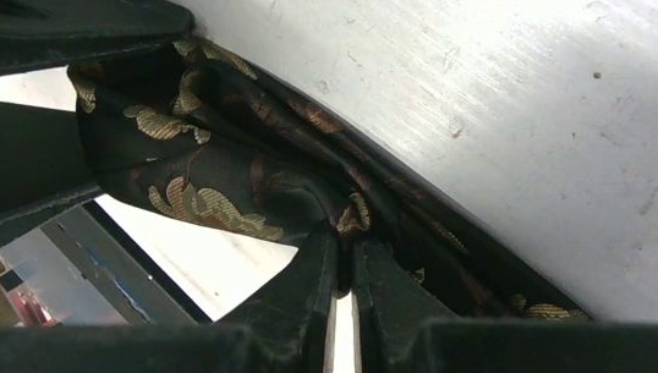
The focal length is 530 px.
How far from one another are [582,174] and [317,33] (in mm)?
67

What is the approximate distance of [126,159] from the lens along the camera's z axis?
15.5cm

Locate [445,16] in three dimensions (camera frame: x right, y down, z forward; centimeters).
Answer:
(2.2, -3.2, 9.9)

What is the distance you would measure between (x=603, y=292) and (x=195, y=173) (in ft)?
0.34

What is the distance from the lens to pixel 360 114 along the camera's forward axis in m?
0.13

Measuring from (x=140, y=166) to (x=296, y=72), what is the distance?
5.3cm

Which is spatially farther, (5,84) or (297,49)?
(5,84)

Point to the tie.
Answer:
(196, 160)

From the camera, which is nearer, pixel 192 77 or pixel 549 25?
pixel 549 25

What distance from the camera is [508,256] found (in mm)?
120

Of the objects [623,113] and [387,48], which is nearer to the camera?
[623,113]

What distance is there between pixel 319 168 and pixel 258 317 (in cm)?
6.4

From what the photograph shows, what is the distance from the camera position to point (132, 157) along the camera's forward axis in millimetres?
154

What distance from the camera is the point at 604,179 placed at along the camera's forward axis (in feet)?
0.31

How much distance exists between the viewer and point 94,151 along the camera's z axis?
16.1 centimetres

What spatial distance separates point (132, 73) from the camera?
159 mm

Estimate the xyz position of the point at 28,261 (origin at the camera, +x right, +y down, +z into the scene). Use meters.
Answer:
(-0.361, 0.089, 0.656)

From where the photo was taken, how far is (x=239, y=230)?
0.15 meters
